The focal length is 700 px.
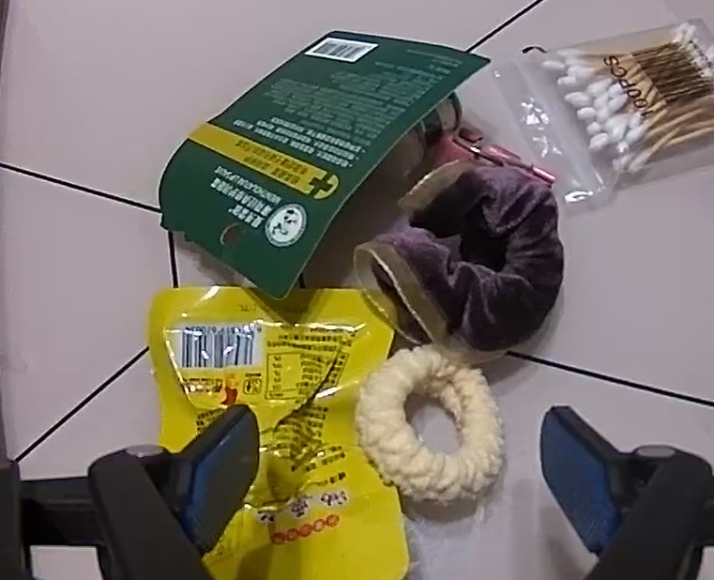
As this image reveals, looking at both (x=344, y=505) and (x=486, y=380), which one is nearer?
(x=344, y=505)

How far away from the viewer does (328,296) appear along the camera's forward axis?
0.221m

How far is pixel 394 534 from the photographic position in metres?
0.174

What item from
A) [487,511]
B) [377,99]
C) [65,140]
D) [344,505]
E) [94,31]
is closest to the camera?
[344,505]

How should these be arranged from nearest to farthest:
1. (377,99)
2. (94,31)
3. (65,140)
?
(377,99)
(65,140)
(94,31)

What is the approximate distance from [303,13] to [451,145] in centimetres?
10.9

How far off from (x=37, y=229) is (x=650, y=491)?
0.783ft

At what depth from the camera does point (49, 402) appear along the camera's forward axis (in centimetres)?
22.5

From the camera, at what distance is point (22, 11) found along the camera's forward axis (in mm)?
306

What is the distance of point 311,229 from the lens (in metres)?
0.207

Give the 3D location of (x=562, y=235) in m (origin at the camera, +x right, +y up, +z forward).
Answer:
(0.073, 0.019, 0.243)

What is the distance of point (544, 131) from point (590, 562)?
15.5cm

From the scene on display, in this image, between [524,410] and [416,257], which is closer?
[416,257]

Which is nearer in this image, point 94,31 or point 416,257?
point 416,257

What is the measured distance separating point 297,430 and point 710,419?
0.137 metres

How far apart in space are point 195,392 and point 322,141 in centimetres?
9.0

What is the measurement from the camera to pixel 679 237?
0.240 meters

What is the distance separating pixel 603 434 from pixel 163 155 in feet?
0.628

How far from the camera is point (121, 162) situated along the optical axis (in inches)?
10.38

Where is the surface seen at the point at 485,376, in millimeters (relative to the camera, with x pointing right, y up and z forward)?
(41, -28, 223)

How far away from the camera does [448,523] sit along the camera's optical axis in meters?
0.205

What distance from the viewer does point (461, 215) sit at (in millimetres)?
204

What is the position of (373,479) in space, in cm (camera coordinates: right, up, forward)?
(0.4, -5.2, 18.8)
